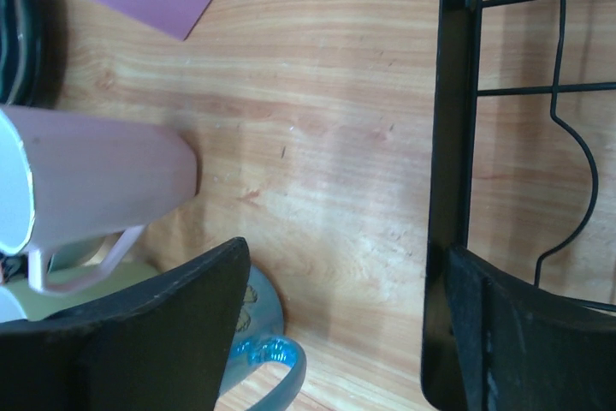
Question: If the robot turns its camera a little to the right, does the pink mug seen at 99,173 move toward the middle of the view?
Answer: no

Question: Scanning this image right to left, as in Arabic, would you reach the handle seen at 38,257 after or before the centre?
Answer: after

Question: Would a gripper starting at the right edge of the image have more or less risk of hitting the pink mug seen at 99,173 than one at the left edge?
Answer: less

Question: Starting above the butterfly-print mug seen at 260,344, does the gripper need to move right in the image to reach the handle?
Answer: no

